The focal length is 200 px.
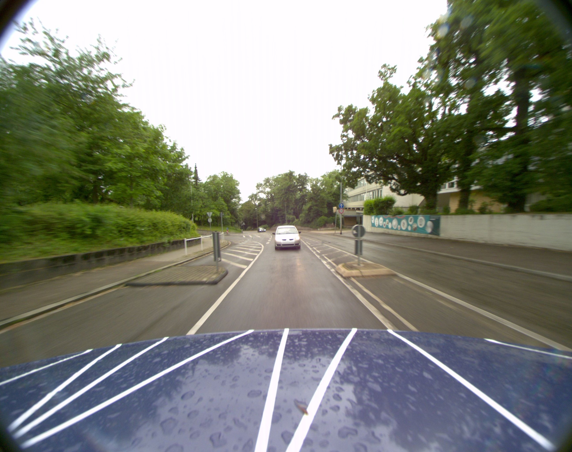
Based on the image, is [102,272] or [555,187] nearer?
[102,272]

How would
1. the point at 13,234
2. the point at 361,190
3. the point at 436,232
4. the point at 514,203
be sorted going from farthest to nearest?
the point at 361,190, the point at 436,232, the point at 514,203, the point at 13,234

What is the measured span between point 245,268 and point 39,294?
5.46 m

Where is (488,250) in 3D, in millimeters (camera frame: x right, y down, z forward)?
(9511, 1038, 9486)

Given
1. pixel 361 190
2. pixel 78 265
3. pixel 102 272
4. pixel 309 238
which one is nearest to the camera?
pixel 78 265

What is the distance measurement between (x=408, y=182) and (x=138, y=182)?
19313 millimetres

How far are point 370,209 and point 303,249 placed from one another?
16.6 meters

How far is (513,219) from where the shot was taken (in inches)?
364

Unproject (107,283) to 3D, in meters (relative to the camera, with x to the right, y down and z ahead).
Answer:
(-5.38, 1.63, 6.01)

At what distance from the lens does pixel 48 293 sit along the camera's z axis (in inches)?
201

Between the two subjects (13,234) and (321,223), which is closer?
(13,234)

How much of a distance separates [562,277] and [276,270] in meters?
7.80

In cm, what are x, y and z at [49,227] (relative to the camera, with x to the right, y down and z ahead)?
(-809, -3, 685)

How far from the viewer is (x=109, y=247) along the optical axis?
8.35 metres

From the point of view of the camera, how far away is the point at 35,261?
5709mm

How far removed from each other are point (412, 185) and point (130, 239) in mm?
19438

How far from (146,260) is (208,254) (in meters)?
3.15

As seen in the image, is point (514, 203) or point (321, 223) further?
point (321, 223)

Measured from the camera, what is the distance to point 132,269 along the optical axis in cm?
778

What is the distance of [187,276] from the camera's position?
6617mm

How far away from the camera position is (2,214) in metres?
5.64

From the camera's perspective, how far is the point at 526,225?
8.74m

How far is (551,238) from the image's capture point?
789 cm
